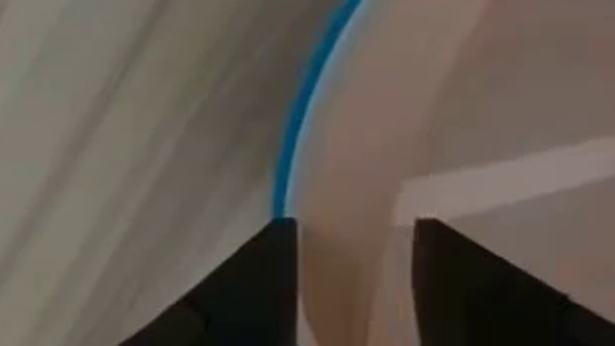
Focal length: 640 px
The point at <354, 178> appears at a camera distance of 0.112 m.
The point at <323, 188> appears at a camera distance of 0.113 m.
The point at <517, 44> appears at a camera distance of 0.161 m.
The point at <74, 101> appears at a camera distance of 0.175 m.
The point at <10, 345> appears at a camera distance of 0.192 m.
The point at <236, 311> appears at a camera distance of 0.073 m.
